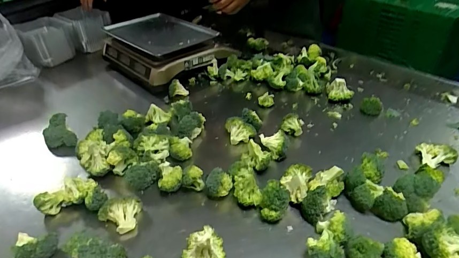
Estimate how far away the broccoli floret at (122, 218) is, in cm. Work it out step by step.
Endpoints: (98, 210), (141, 210)
True size ≈ 7.2 cm
Size in the image = 141 − 98 = 43 px
Focal length ≈ 330 px
Depth = focal length × true size ÷ size in the image = 330 × 7.2 ÷ 43 = 55.3 cm
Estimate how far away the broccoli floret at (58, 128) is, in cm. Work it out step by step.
Endpoints: (58, 112), (58, 148)
True size ≈ 7.9 cm
Size in the image = 148 − 112 = 36 px
Depth = focal length × true size ÷ size in the image = 330 × 7.9 ÷ 36 = 72.4 cm
